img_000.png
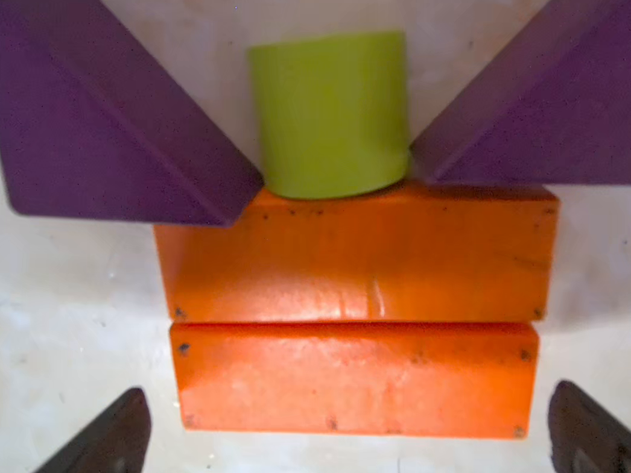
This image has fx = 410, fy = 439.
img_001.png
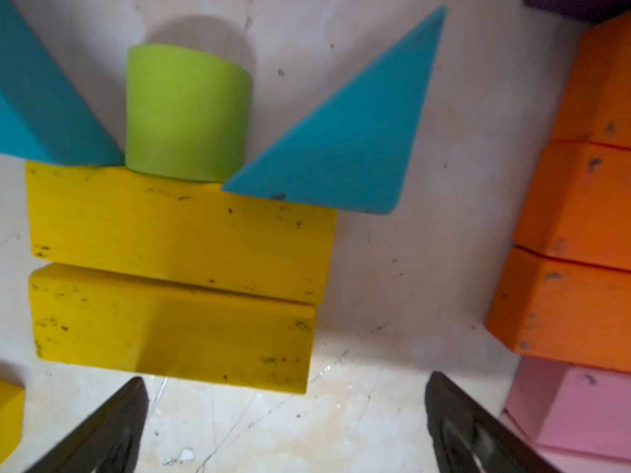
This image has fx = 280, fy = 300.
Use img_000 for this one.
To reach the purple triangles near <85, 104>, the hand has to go left.
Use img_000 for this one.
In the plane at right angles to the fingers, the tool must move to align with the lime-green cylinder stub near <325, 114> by 3 millimeters left and 64 millimeters up.
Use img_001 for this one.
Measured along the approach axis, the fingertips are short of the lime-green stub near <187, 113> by 18 millimeters.
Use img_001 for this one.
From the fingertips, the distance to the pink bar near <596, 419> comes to 101 millimeters.
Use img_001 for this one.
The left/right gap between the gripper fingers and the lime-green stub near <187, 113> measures 26 millimeters left.
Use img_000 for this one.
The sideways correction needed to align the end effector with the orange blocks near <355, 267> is 3 millimeters right.
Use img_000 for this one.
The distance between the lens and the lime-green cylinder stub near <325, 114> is 82 millimeters.
